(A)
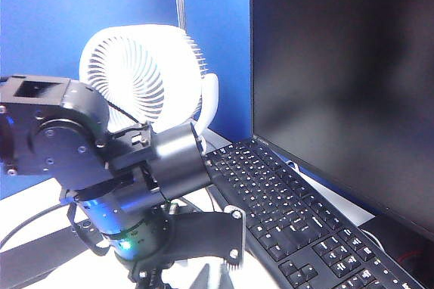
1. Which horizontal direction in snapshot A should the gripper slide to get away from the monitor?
Left.
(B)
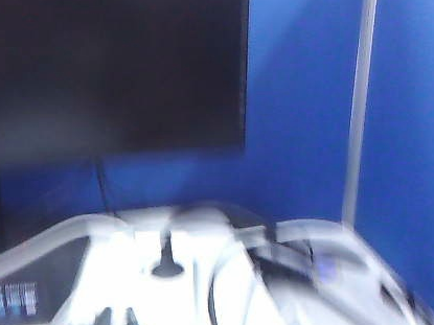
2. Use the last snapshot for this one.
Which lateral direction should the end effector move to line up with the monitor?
Left.
